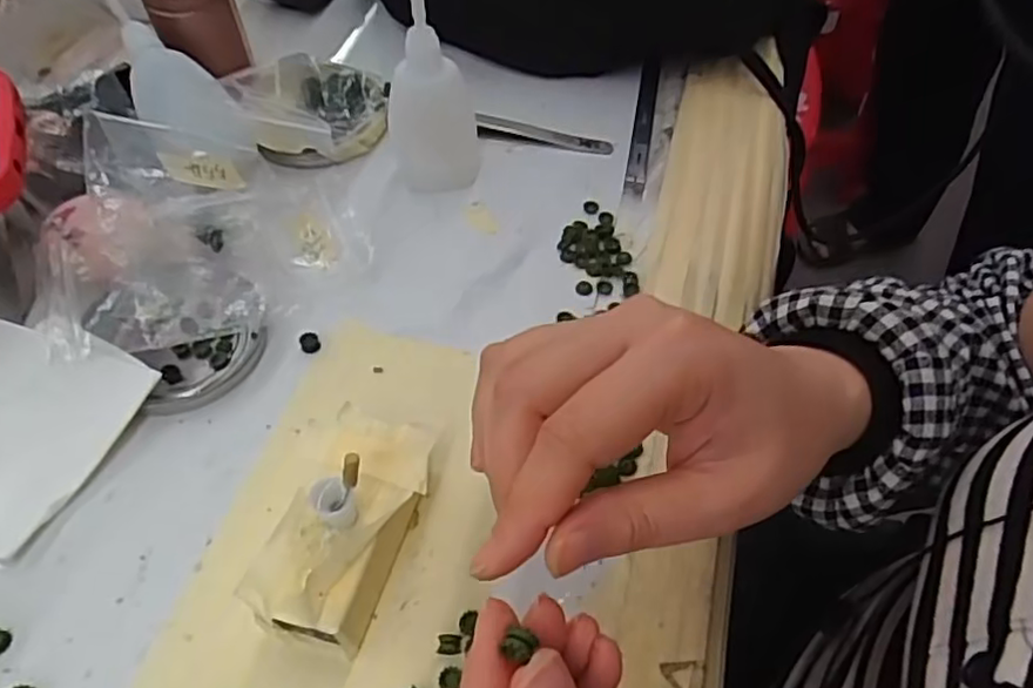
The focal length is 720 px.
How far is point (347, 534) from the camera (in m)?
0.240
